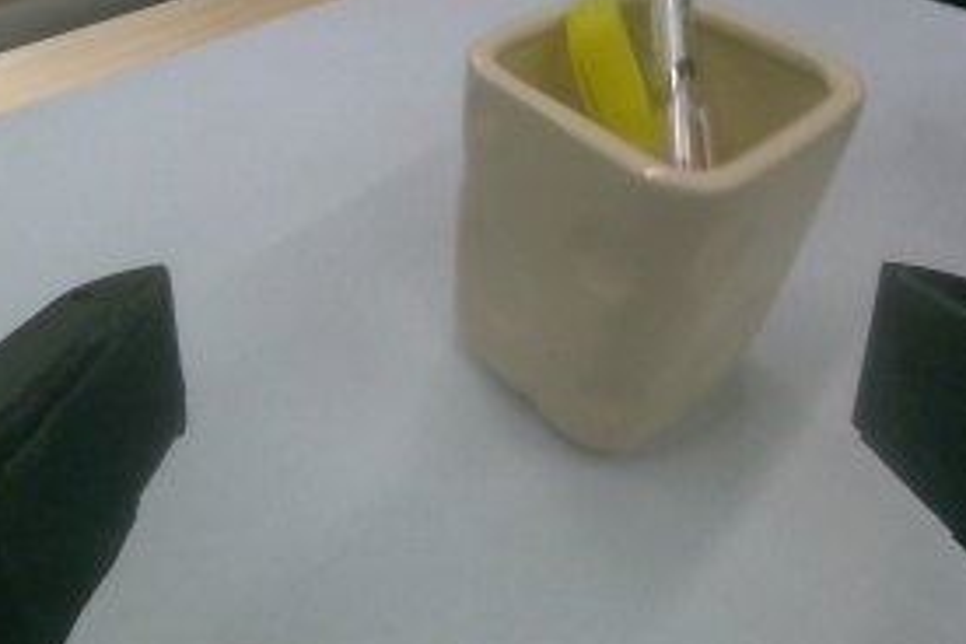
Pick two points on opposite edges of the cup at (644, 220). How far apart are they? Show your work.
Physical size ≈ 9.6 cm
Endpoints: (466, 138), (777, 282)
Apparent size = √((777 - 466)² + (282 - 138)²) = 343 px
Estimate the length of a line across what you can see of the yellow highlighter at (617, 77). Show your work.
Physical size ≈ 1.5 cm
Endpoints: (582, 91), (638, 70)
Apparent size = √((638 - 582)² + (91 - 70)²) = 60 px
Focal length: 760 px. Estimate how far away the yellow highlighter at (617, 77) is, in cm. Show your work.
Depth = focal length · physical size / apparent size = 760 · 1.5 / 60 = 19.0 cm
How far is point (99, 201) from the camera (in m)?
0.309
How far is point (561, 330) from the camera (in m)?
0.203
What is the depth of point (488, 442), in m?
0.234
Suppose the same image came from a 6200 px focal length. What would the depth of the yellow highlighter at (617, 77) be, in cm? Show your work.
Depth = focal length · physical size / apparent size = 6200 · 1.5 / 60 = 155.0 cm
